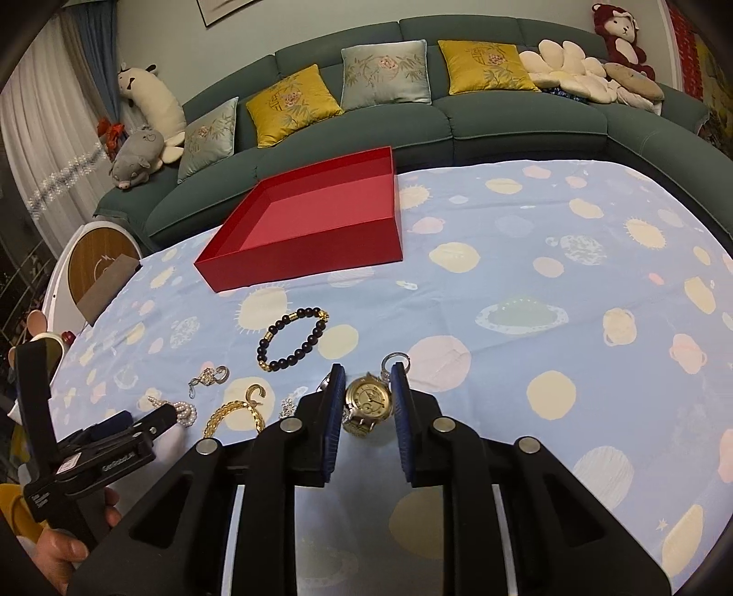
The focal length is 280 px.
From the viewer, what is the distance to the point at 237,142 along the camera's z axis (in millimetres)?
1232

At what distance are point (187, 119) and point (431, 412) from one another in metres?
2.081

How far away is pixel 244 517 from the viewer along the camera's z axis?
0.041 meters

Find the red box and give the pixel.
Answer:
(316, 229)

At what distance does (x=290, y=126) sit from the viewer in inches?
42.02

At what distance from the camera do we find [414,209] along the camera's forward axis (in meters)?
0.334

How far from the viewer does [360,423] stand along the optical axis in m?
0.129

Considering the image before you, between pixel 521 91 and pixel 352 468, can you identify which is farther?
pixel 521 91

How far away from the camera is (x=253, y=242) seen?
1.270 feet

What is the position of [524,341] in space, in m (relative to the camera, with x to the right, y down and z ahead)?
(0.112, 0.031, 0.177)

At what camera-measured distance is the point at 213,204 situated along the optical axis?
3.157 feet

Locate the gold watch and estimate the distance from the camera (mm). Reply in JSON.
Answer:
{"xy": [369, 401], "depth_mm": 130}

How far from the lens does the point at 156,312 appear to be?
0.342m

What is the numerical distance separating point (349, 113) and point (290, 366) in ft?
3.819

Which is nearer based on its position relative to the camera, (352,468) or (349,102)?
(352,468)

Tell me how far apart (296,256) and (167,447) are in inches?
9.01

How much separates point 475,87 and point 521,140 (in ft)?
1.379

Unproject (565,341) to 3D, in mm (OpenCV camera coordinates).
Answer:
(143, 32, 165)

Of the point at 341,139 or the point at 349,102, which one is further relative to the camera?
the point at 349,102
